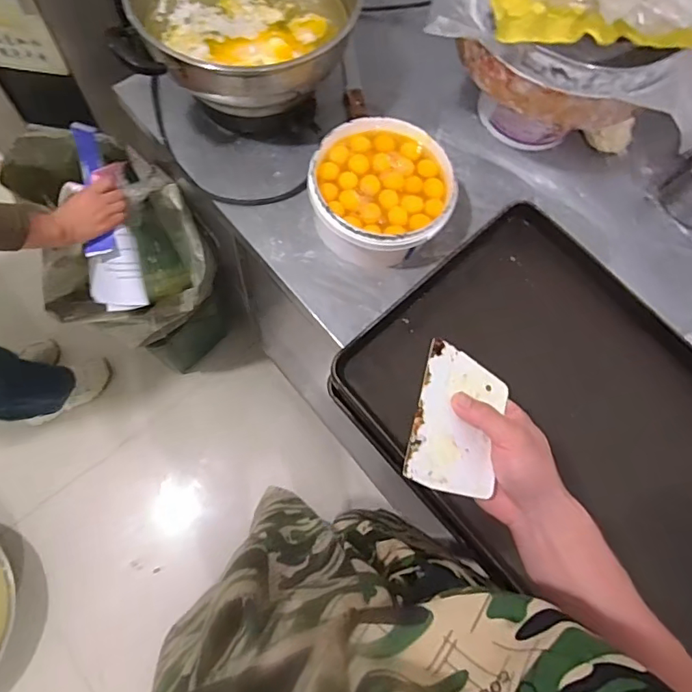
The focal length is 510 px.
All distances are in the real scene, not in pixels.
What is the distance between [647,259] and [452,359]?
0.52m

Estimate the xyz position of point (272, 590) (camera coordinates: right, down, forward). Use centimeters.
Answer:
(-7.8, 25.0, 55.0)

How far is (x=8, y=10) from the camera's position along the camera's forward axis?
901 mm

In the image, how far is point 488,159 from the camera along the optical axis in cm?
85.6

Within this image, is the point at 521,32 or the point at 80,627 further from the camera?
the point at 80,627

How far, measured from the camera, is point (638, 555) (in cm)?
68.3

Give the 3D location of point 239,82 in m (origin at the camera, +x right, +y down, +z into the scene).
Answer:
(-0.157, -0.389, 0.711)

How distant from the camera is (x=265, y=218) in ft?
2.58

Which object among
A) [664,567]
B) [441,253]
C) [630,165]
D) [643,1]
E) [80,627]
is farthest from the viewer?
[80,627]

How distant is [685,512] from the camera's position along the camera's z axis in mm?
685

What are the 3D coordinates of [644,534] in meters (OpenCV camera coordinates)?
(0.377, 0.235, 0.688)

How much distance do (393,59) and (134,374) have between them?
1.06 m

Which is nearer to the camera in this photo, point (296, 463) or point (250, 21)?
point (250, 21)

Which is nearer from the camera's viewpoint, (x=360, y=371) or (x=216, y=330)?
(x=360, y=371)

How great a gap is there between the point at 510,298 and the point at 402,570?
1.322 ft

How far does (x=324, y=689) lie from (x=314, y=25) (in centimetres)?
81.8

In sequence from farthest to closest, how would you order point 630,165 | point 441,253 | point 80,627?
point 80,627 > point 630,165 > point 441,253

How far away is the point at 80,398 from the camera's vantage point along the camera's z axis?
4.558 feet

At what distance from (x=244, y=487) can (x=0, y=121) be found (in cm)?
113.6

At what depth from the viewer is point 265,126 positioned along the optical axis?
2.654ft

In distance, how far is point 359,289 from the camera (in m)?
0.76

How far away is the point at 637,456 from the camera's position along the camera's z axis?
705 millimetres

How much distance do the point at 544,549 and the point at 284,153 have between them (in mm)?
670
